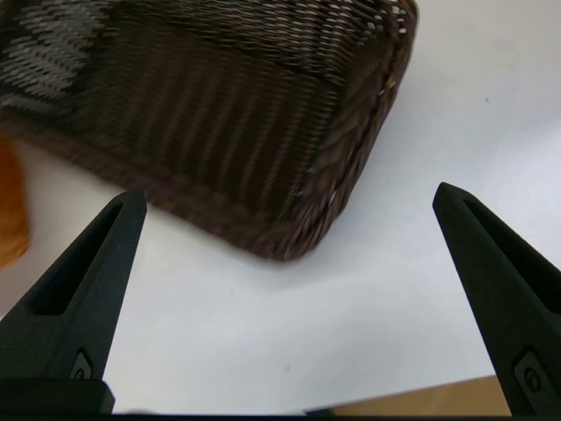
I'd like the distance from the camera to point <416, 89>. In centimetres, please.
Maybe 34.3 centimetres.

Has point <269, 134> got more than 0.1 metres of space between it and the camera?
yes

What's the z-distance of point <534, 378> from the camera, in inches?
Point <534, 378> sits about 3.2 inches away.

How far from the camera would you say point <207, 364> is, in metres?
0.326 metres.

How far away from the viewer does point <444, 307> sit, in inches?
Approximately 12.4 inches.

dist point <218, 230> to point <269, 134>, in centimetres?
My estimate is 12.8 centimetres.

